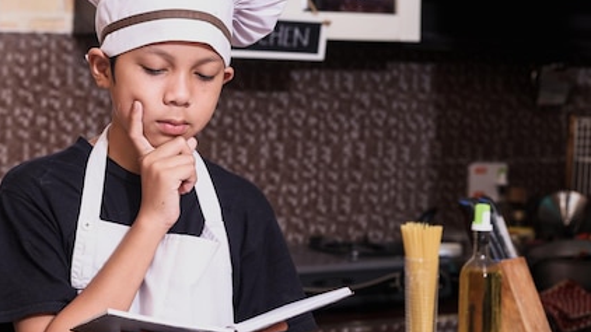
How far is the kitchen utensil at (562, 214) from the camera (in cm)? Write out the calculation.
Endpoints: (536, 213), (585, 213)
Physical span ≈ 13.9 cm
Span in the image = 585 - 536 = 49 px
Focal length ≈ 1200 px
Depth = focal length * physical span / span in the image = 1200 * 13.9 / 49 = 340.4 cm
